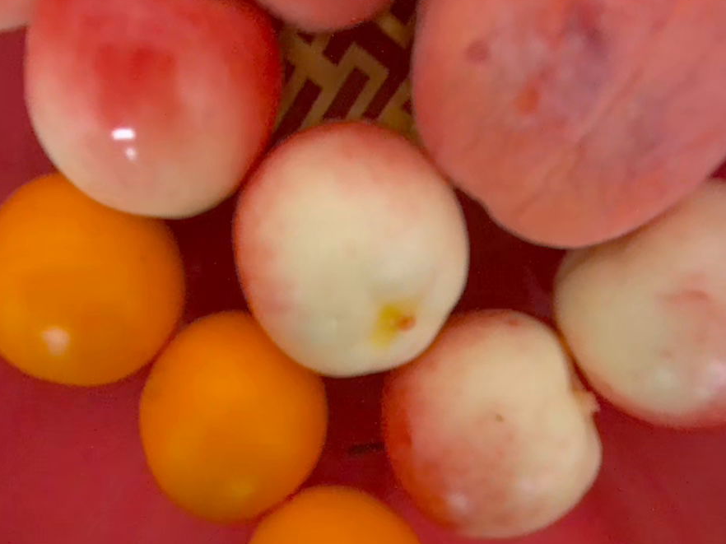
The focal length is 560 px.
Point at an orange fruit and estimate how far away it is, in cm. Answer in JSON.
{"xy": [231, 401], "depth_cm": 8.6}
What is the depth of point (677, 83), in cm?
5.7
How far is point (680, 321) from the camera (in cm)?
7.4
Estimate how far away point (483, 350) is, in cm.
8.2
